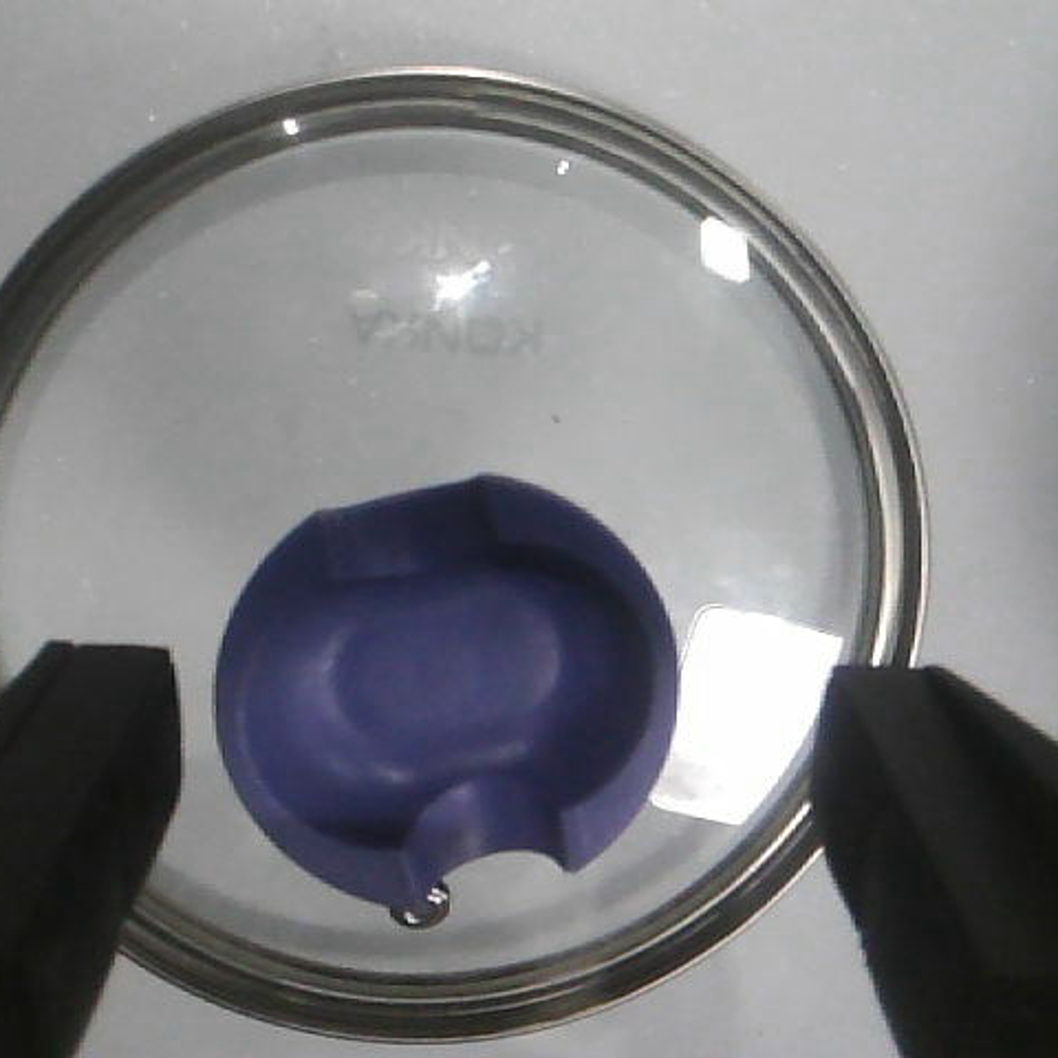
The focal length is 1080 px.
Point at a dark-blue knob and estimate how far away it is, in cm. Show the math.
Pixel: (444, 686)
Edge pixels: (219, 746), (675, 646)
Apparent size = sqrt((675 - 219)**2 + (746 - 646)**2) = 467 px
Real size ~ 6.2 cm
Depth = focal length * real size / apparent size = 1080 * 6.2 / 467 = 14.3 cm
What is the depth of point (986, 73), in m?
0.192
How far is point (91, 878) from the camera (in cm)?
8.3
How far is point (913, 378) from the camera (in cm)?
20.2
